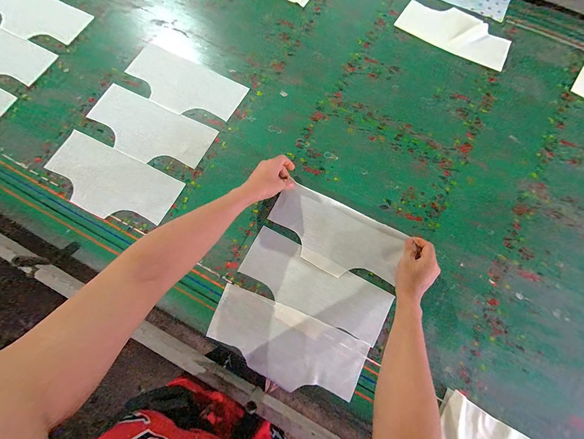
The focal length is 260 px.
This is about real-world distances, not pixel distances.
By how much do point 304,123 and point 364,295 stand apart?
0.426m

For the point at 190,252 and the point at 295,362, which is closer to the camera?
the point at 190,252

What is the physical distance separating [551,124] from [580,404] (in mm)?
610

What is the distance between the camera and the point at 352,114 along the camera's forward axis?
0.659 meters

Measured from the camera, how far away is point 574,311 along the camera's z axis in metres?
0.528

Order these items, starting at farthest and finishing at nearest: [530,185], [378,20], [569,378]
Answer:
[378,20] → [530,185] → [569,378]

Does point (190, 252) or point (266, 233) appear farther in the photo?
point (266, 233)

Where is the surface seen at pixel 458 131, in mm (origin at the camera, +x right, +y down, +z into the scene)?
(413, -218, 650)

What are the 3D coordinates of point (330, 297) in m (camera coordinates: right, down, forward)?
(0.080, 0.163, 0.544)

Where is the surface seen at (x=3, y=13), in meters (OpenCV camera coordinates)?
(-0.863, -0.615, 0.781)

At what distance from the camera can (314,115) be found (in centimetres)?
65.3

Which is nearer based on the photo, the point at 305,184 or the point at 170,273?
the point at 170,273

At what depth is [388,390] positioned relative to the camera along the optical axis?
0.389 meters

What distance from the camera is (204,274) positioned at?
54.5cm

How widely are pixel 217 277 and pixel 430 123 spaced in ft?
2.062

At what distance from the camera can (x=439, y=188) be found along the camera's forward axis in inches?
23.82

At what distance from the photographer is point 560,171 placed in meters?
0.631

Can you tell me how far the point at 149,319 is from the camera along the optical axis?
0.517m

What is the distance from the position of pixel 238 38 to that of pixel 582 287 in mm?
1008

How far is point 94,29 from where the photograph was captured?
75.0 cm

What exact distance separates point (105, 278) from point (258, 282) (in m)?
0.277

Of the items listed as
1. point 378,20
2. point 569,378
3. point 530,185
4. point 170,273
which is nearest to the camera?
point 170,273

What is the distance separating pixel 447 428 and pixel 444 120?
0.657 metres
